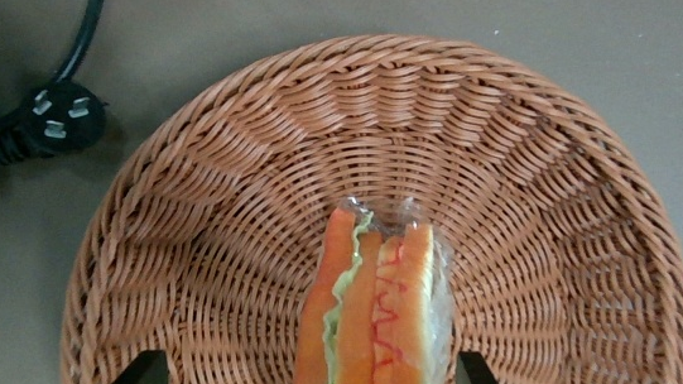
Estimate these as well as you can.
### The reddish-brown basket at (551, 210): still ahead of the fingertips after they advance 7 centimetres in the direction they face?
Yep

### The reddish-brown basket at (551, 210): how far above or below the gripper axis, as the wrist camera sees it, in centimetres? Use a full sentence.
Seen from the wrist camera, the reddish-brown basket at (551, 210) sits off the gripper axis vertically, at 3.1 centimetres up.

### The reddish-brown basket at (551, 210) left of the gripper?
Nope

